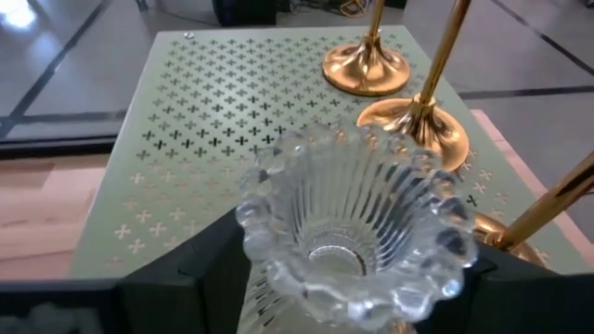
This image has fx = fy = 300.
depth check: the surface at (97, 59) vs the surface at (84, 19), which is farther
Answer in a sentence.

Measured from the camera, the farther of the surface at (97, 59) and the surface at (84, 19) is the surface at (84, 19).

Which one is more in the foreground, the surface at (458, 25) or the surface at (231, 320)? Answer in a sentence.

Weighing the surface at (458, 25) against the surface at (231, 320) for camera distance, the nearer is the surface at (231, 320).

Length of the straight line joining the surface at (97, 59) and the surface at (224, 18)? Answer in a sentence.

The distance from the surface at (97, 59) to the surface at (224, 18) is 95.3 cm.

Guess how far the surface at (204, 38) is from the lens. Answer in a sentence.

From the viewpoint of this photo, the surface at (204, 38) is 26.1 cm away.

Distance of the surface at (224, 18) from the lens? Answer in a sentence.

The camera sees the surface at (224, 18) at a depth of 235.6 cm.

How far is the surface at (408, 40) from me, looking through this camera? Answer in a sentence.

The camera sees the surface at (408, 40) at a depth of 27.1 cm.

